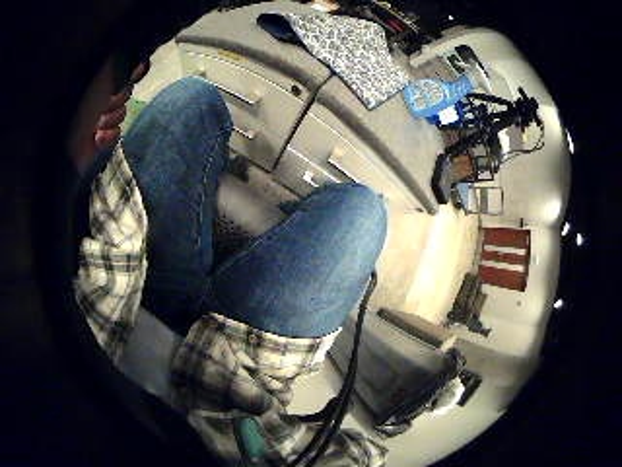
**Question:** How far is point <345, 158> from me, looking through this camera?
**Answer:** 0.293 m

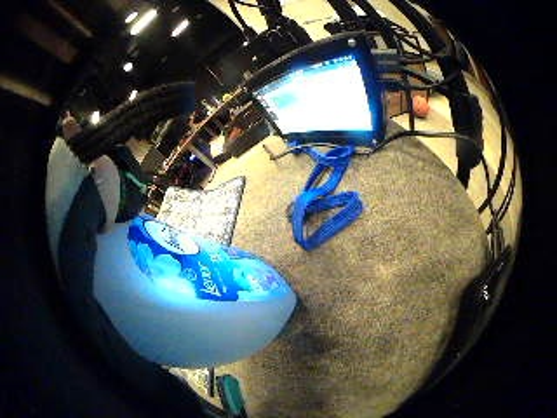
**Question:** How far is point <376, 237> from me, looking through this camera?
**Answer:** 0.073 m

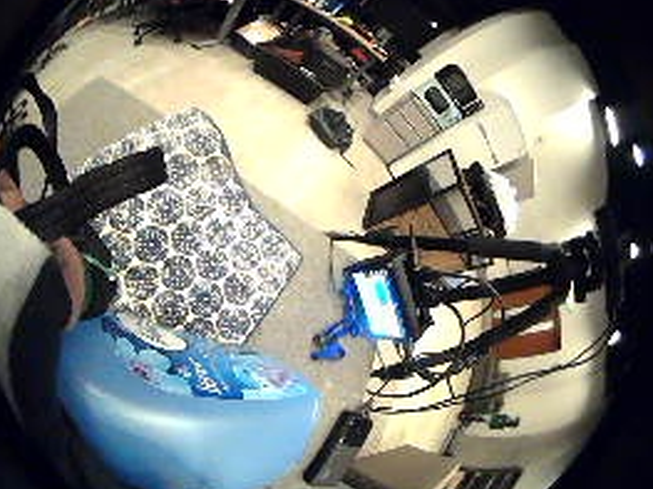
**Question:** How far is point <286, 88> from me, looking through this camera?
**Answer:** 1.156 m

